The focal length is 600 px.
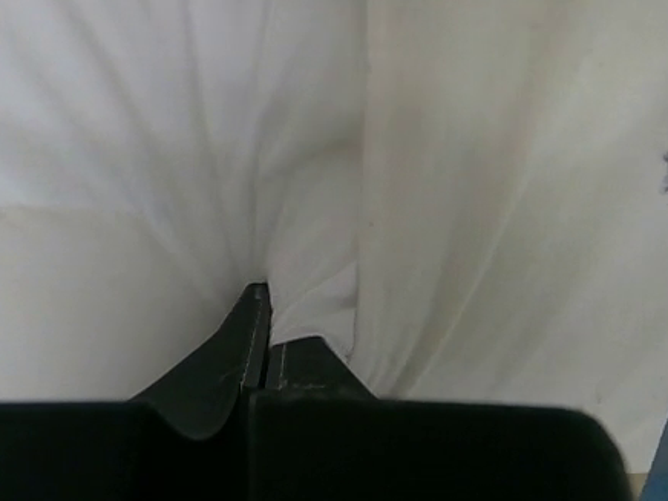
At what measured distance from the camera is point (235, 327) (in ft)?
0.367

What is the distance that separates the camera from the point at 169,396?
8.0cm

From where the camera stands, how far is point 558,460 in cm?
3.3

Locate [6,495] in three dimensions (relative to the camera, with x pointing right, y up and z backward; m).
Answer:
(-0.017, -0.013, -0.030)

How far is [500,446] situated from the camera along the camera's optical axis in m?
0.033

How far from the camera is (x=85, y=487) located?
31 mm

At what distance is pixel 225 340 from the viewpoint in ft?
0.341

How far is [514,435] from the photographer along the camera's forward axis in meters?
0.033

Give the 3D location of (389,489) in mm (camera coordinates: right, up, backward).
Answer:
(3, -12, -31)

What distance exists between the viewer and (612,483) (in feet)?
0.106

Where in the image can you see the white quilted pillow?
(39, 91)
